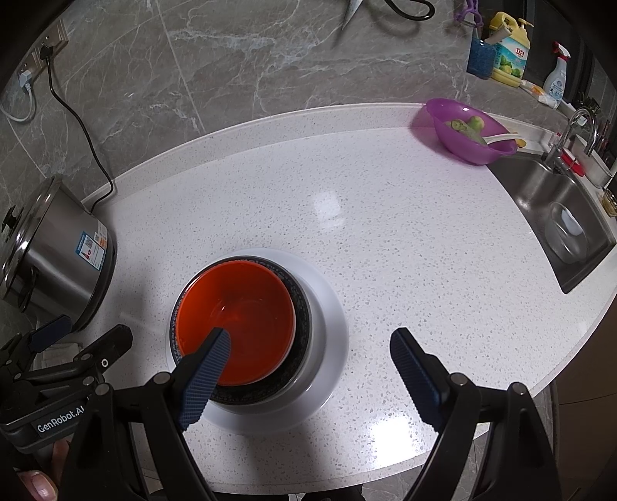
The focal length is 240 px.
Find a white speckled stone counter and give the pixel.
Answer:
(386, 231)

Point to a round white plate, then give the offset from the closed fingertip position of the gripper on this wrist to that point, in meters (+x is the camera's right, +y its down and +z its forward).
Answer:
[328, 327], offset (0.021, 0.034, 0.116)

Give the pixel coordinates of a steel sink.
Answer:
[559,231]

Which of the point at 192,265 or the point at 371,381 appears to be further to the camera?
the point at 192,265

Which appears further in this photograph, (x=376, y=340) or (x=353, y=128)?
(x=353, y=128)

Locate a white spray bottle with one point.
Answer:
(555,77)

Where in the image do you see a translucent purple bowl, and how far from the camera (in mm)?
[471,135], 324 mm

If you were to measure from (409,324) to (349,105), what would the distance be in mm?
424

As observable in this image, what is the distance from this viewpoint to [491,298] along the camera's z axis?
0.25m

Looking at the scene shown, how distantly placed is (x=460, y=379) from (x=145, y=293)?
404 millimetres

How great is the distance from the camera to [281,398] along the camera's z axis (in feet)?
0.66

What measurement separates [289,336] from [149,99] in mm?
485

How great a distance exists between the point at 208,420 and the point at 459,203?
48.0 cm

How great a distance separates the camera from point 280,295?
0.687ft

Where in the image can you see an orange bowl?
[239, 320]

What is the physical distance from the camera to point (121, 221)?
40.3cm

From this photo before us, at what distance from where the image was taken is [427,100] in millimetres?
398

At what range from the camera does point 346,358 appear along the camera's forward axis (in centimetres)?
23.0

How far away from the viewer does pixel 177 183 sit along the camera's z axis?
427mm

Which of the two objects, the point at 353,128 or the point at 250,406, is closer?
the point at 250,406

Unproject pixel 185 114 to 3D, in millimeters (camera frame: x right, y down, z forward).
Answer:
(-242, -291, 351)

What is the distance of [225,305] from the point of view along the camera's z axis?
0.24 metres

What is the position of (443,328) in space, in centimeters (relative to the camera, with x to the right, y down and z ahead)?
(16.7, 8.2, 24.7)
